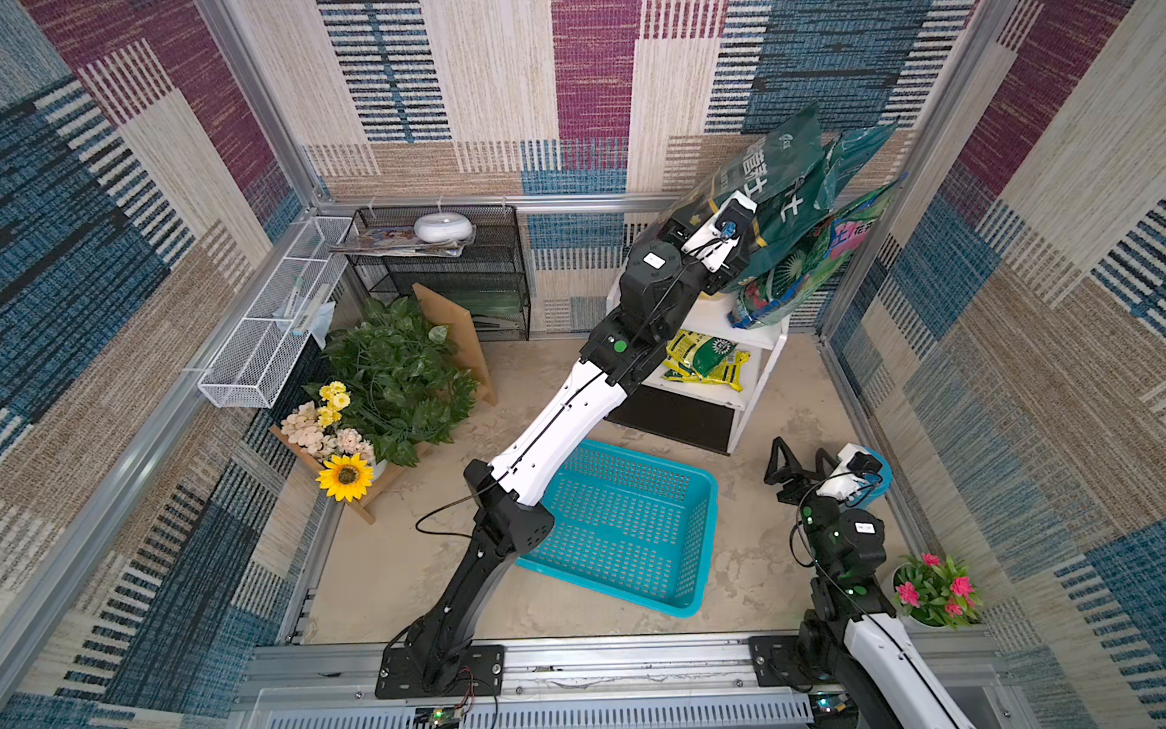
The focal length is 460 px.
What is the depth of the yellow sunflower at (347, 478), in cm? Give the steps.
Edge pixels: (330, 461), (364, 495)
Real size ≈ 7.3 cm
Size in the image = √((364 - 330)² + (495 - 461)²) = 48 px
Depth = focal length · real size / size in the image = 460 · 7.3 / 48 = 70.0 cm
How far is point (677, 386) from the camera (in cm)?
89.8
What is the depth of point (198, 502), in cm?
67.1
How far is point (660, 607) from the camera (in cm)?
71.8
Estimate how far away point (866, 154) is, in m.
0.609
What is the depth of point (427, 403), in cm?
88.2
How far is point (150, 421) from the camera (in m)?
0.587
